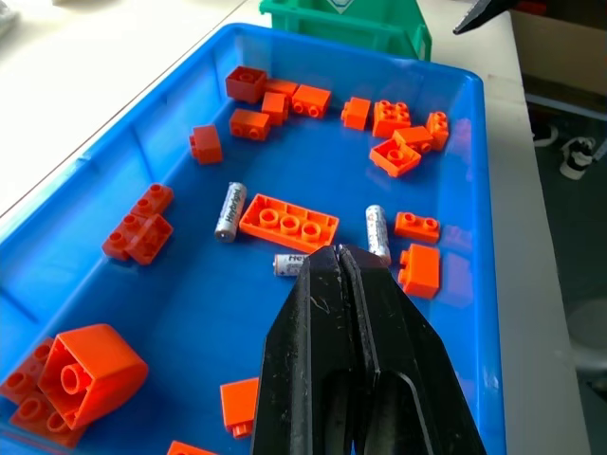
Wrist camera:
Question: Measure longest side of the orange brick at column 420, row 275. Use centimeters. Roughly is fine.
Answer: ~3 centimeters

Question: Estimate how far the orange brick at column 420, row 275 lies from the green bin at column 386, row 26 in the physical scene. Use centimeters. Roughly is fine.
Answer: ~23 centimeters

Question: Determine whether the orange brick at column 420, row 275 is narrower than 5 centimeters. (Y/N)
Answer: Y

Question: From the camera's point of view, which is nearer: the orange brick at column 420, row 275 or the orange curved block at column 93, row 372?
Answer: The orange curved block

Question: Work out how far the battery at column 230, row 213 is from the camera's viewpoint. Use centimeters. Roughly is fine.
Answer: ~24 centimeters

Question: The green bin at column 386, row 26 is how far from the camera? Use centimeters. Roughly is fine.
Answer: ~33 centimeters

